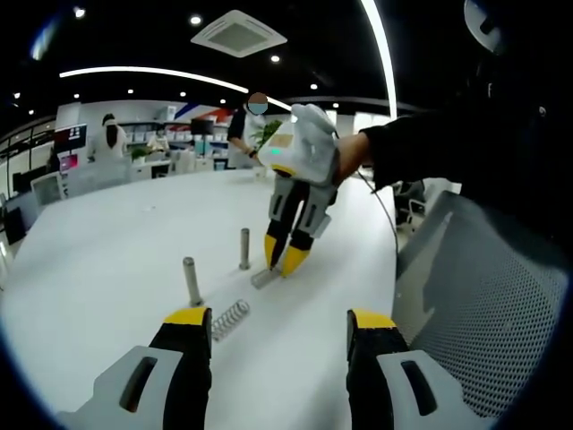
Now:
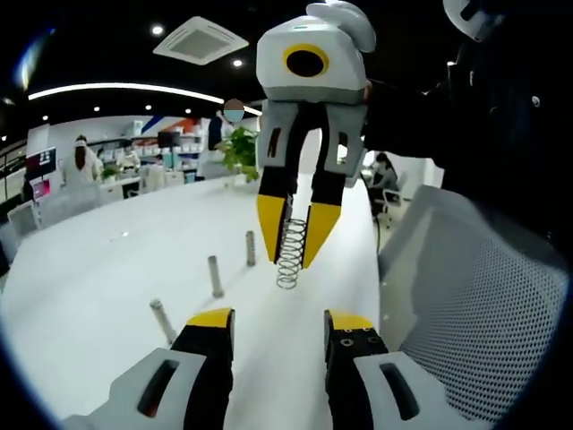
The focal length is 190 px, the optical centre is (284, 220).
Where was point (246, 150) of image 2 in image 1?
hidden
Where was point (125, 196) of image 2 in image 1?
[153, 177]
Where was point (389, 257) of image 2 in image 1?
[405, 260]
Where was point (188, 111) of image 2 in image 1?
[223, 101]
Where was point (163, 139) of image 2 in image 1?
[196, 126]
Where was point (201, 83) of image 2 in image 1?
[238, 75]
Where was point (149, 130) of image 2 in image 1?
[182, 116]
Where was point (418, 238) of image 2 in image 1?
[435, 241]
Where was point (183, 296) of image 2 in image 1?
[210, 266]
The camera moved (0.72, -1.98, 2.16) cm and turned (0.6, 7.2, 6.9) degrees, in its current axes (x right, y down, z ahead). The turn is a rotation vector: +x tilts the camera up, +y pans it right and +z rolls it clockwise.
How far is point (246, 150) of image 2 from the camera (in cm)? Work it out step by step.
Match in image 1: hidden, so can't triangulate
Estimated depth ≈ 81.5 cm
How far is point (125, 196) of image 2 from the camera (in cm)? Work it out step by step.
Match in image 1: (153, 177)
Lens distortion: too large to triangulate
Estimated depth ≈ 207.3 cm
